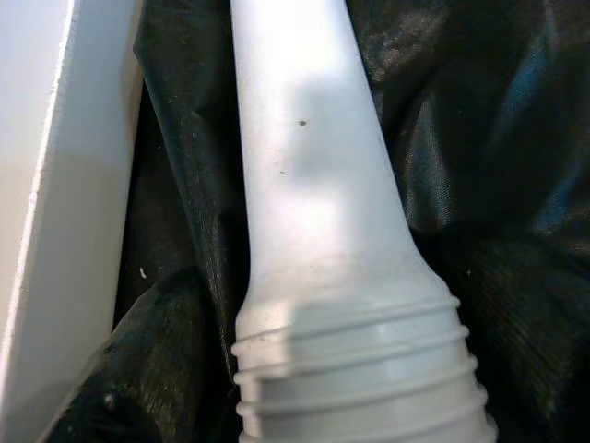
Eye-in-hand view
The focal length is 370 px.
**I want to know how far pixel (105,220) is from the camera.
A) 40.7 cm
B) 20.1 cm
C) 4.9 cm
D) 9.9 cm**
D

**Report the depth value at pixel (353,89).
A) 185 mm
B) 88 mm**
B

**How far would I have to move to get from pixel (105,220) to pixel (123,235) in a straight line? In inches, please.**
0.4 in.

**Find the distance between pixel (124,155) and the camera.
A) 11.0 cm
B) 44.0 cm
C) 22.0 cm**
A

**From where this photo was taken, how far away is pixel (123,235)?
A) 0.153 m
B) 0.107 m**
B

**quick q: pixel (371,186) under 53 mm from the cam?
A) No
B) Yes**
A

